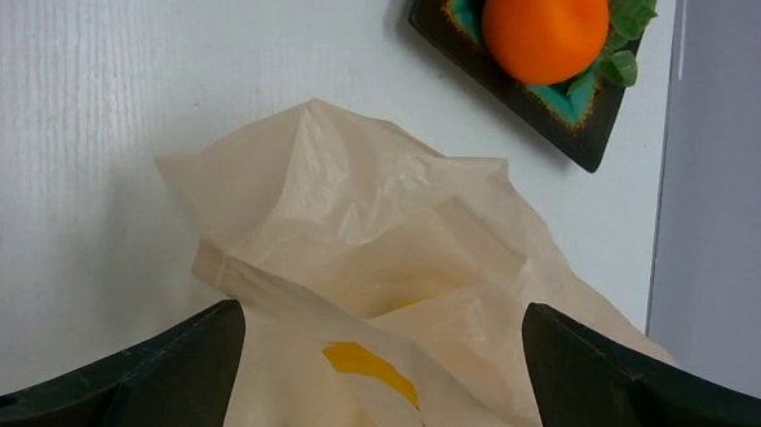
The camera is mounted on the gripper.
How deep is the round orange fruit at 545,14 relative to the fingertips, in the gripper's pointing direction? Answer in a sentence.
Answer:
Along the tool axis, the round orange fruit at 545,14 sits beyond the tool tip by 184 mm.
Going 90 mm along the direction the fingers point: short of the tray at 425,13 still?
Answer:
yes
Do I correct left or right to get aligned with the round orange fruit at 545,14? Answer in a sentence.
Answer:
To bring the tool in line with the round orange fruit at 545,14, nudge it right.
